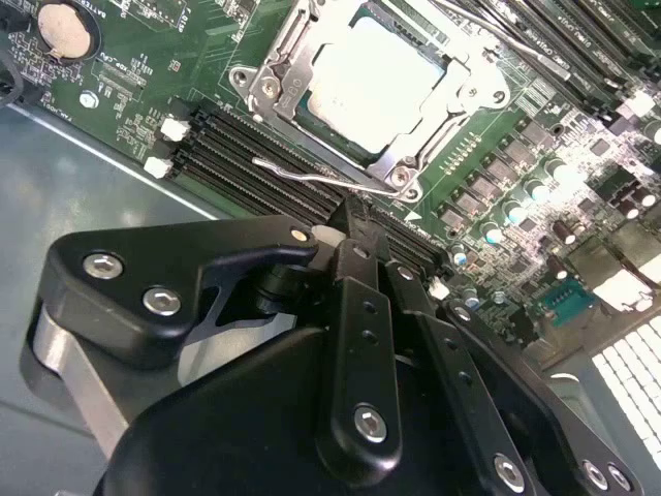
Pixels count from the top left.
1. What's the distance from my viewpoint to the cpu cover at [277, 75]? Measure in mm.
About 167 mm
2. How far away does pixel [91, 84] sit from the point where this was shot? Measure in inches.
About 6.9 in
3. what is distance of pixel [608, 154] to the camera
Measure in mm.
About 183 mm
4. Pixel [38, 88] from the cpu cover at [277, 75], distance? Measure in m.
About 0.107 m
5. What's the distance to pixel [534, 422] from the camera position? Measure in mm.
About 92 mm
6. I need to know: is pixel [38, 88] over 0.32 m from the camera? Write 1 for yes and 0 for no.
0
